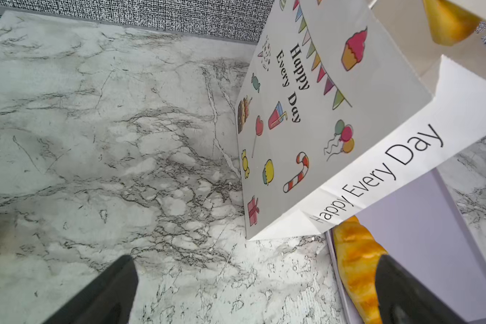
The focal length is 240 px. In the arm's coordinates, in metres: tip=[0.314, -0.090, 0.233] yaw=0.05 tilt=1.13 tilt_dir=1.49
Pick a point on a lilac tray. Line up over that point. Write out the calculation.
Lilac tray: pixel (414, 221)
Where the gripper would land: (197, 307)
Offset right in the picture ≈ 0.337 m
Offset up in the picture ≈ 0.110 m
Picture right, in the arm's axes = (cos(yaw), sin(yaw)) = (cos(0.05), sin(0.05)) = (0.999, 0.050)
Picture up, in the arm's axes = (-sin(yaw), cos(yaw)) = (-0.050, 0.999)
Move = offset right × picture right + offset up × picture up = 0.337 × (0.999, 0.050) + 0.110 × (-0.050, 0.999) = (0.331, 0.127) m
Target = tip + move = (0.314, -0.090) + (0.331, 0.127) = (0.645, 0.037) m
Distance to move = √(0.331² + 0.127²) = 0.355 m
Lined up to begin with (within 0.02 m)? 0.355 ≥ 0.02, so no
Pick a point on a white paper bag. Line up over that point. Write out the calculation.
White paper bag: pixel (363, 103)
Where the gripper would land: (197, 307)
Offset right in the picture ≈ 0.072 m
Offset up in the picture ≈ 0.091 m
Picture right, in the arm's axes = (cos(yaw), sin(yaw)) = (cos(0.05), sin(0.05)) = (0.999, 0.050)
Picture up, in the arm's axes = (-sin(yaw), cos(yaw)) = (-0.050, 0.999)
Move = offset right × picture right + offset up × picture up = 0.072 × (0.999, 0.050) + 0.091 × (-0.050, 0.999) = (0.067, 0.095) m
Target = tip + move = (0.314, -0.090) + (0.067, 0.095) = (0.381, 0.005) m
Distance to move = √(0.067² + 0.095²) = 0.116 m
Lined up to begin with (within 0.02 m)? 0.116 ≥ 0.02, so no
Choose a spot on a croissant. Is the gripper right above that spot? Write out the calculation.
Croissant: pixel (358, 250)
Where the gripper would land: (197, 307)
Offset right in the picture ≈ 0.188 m
Offset up in the picture ≈ 0.055 m
Picture right, in the arm's axes = (cos(yaw), sin(yaw)) = (cos(0.05), sin(0.05)) = (0.999, 0.050)
Picture up, in the arm's axes = (-sin(yaw), cos(yaw)) = (-0.050, 0.999)
Move = offset right × picture right + offset up × picture up = 0.188 × (0.999, 0.050) + 0.055 × (-0.050, 0.999) = (0.185, 0.064) m
Target = tip + move = (0.314, -0.090) + (0.185, 0.064) = (0.499, -0.026) m
Distance to move = √(0.185² + 0.064²) = 0.196 m
Lined up (within 0.02 m)? 0.196 ≥ 0.02, so no
